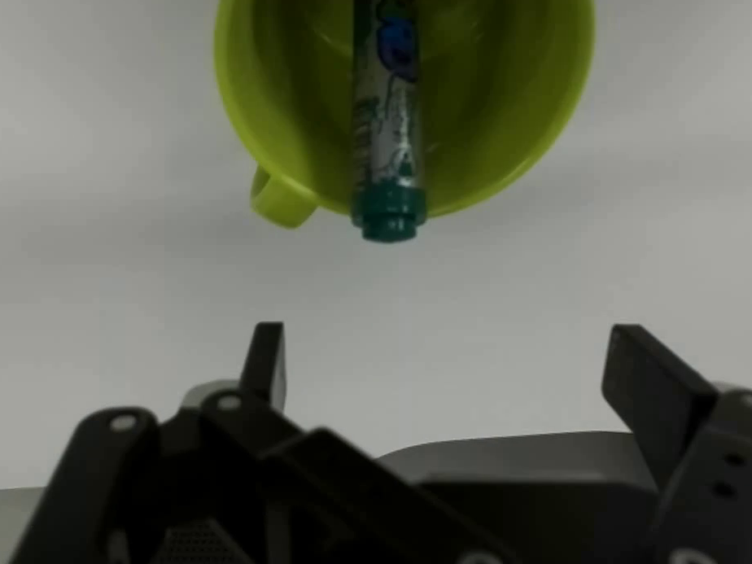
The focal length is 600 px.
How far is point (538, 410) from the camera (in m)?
0.406
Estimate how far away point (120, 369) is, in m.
0.393
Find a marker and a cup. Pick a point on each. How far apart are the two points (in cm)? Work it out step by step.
Marker: pixel (386, 125), depth: about 16.1 cm
Cup: pixel (505, 101), depth: about 17.3 cm
Difference in the image plane: about 3.7 cm
Depth difference = 17.3 - 16.1 = 1.2 cm
Straight-line distance = sqrt(difference in the image plane^2 + depth difference^2) = sqrt(3.7^2 + 1.2^2) = 3.9 cm
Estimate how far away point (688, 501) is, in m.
0.081
